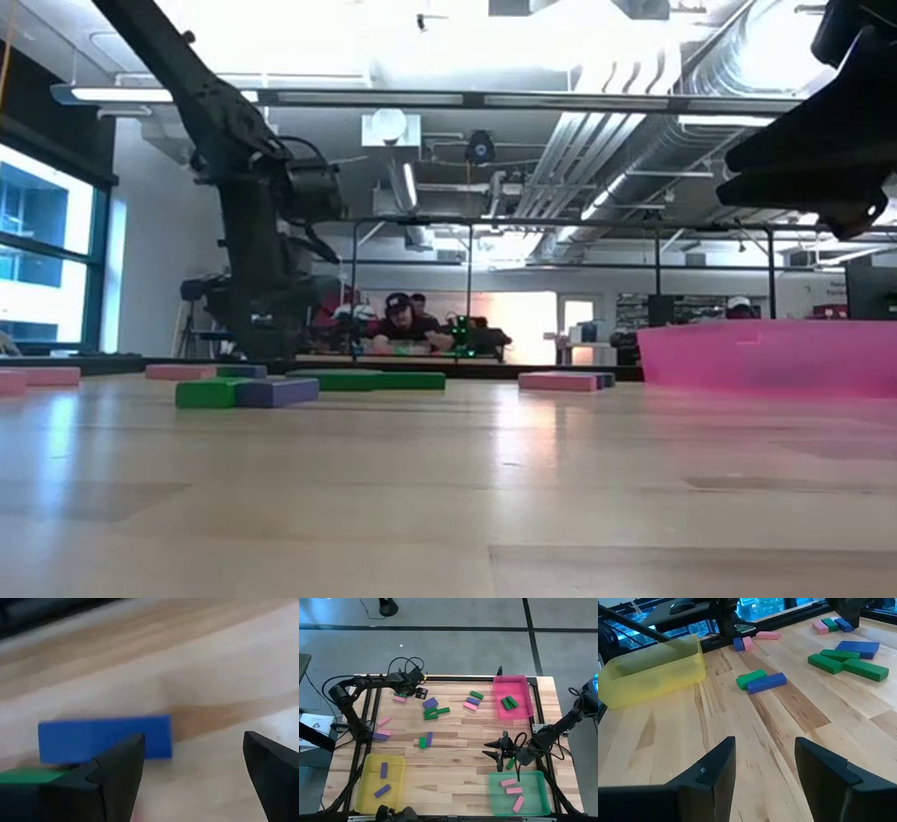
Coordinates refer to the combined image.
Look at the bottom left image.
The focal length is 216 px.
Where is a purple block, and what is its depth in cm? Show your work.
Pixel: (102, 739)
Edges: (38, 743), (171, 736)
Size in the image = sqrt((171 - 38)**2 + (743 - 736)**2) = 133 px
Real size ~ 8.1 cm
Depth = focal length * real size / size in the image = 216 * 8.1 / 133 = 13.2 cm
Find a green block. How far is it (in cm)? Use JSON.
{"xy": [30, 775], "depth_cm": 12.8}
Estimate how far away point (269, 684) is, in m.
0.137
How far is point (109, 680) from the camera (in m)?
0.142
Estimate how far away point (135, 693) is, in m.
0.141
